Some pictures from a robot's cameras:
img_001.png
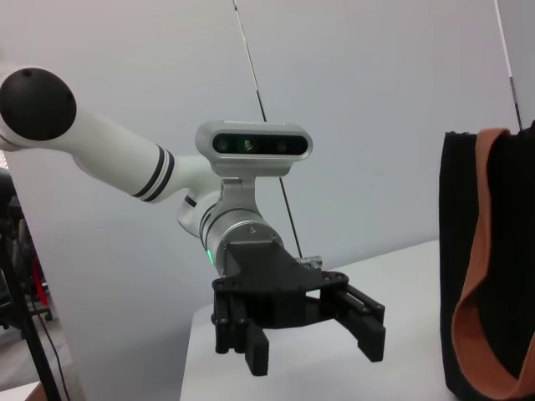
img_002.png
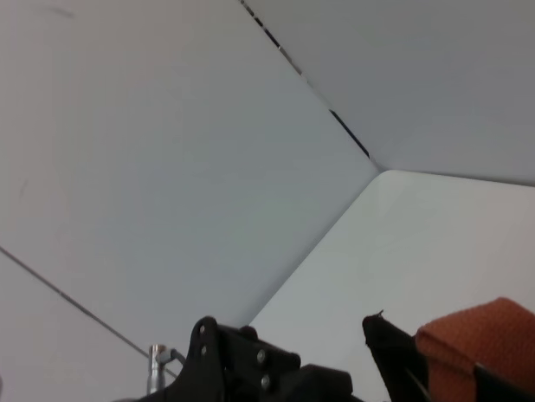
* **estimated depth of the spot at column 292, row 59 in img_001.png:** 81.0 centimetres
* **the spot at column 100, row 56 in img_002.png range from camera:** 60.8 centimetres
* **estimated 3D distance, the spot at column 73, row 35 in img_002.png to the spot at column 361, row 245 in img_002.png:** 41.6 centimetres
